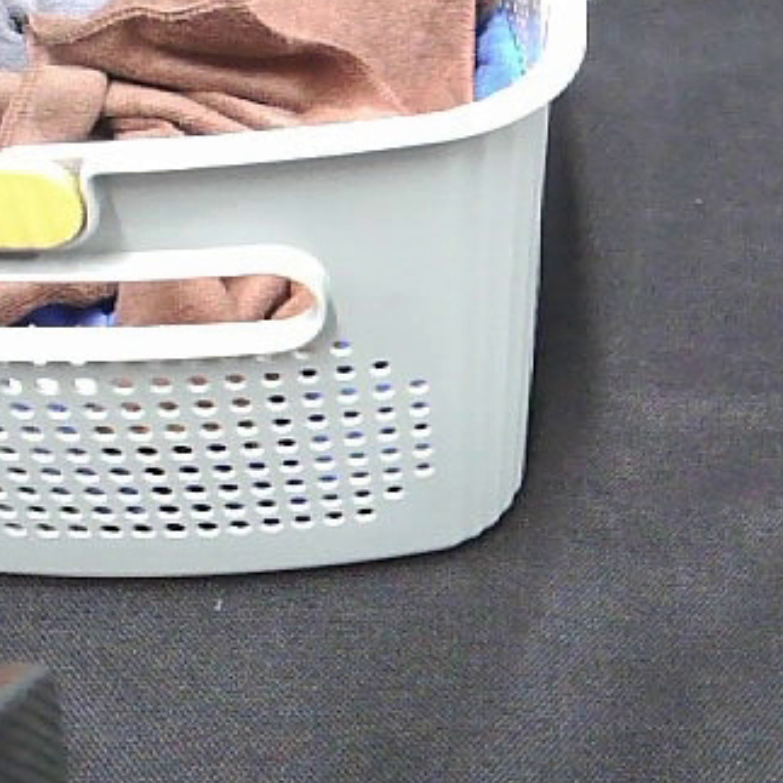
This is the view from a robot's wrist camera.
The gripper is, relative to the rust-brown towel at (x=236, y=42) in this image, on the right.
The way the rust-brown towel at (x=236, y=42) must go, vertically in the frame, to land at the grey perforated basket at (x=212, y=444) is down.
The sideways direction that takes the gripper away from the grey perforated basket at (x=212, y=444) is right.
